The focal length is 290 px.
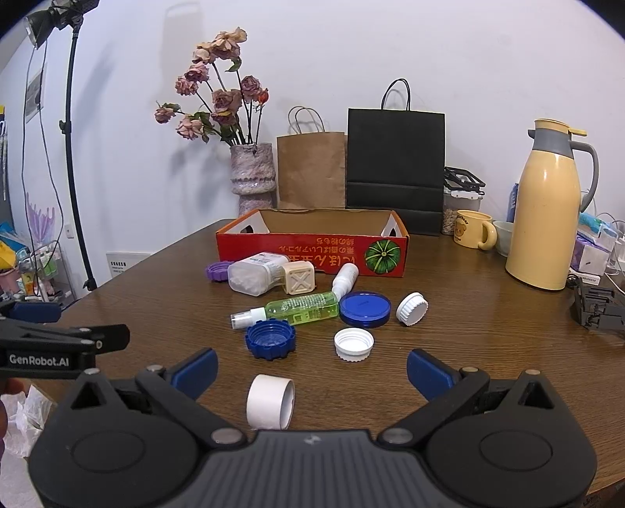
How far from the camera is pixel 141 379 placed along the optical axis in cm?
7.4

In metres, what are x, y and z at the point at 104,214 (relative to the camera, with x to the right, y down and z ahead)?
(-1.023, -0.332, 1.118)

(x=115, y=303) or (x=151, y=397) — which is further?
(x=115, y=303)

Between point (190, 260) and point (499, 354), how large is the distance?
58.4 centimetres

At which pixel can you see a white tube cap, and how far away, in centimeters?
(270,402), 19.4 centimeters

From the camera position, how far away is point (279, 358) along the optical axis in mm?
298

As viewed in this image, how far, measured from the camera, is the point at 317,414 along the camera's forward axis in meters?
0.230

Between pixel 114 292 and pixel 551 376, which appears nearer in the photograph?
pixel 551 376

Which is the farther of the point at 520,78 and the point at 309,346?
the point at 520,78

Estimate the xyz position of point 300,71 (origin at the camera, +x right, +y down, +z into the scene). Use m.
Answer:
(-0.041, -0.645, 0.714)

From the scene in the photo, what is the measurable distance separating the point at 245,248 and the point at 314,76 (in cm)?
61.5

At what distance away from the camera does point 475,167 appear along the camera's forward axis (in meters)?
0.719

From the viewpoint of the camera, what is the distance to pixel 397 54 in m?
0.627

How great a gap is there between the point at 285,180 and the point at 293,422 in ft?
2.441

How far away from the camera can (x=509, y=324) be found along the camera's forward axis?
33.4cm

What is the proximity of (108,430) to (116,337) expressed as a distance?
14.5 centimetres

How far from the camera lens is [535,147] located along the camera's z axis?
377 mm

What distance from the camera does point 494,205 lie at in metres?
0.748
